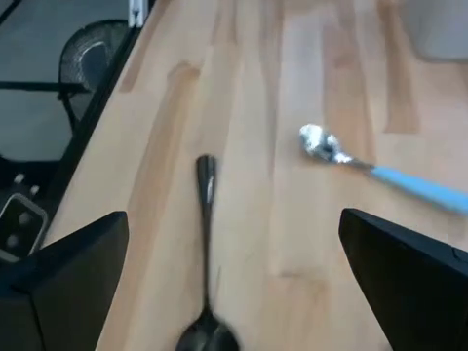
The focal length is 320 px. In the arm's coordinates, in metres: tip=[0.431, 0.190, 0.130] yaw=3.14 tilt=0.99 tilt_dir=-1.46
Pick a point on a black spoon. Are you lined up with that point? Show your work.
Black spoon: at (208, 335)
Where the gripper would land if it went straight down: (261, 313)
Gap right in the picture ≈ -0.034 m
Gap up in the picture ≈ -0.016 m
Picture right, in the arm's axes = (cos(yaw), sin(yaw)) = (cos(3.14), sin(3.14)) = (-1.000, 0.002)
Picture up, in the arm's axes = (-sin(yaw), cos(yaw)) = (-0.002, -1.000)
Move = gap right * picture right + gap up * picture up = -0.034 * (-1.000, 0.002) + (-0.016) * (-0.002, -1.000) = (0.034, 0.016) m
Target = tip + move = (0.431, 0.190) + (0.034, 0.016) = (0.465, 0.206) m
Distance to move = sqrt(0.034^2 + 0.016^2) = 0.038 m
Lined up (within 0.02 m)? 0.038 >= 0.02, so no
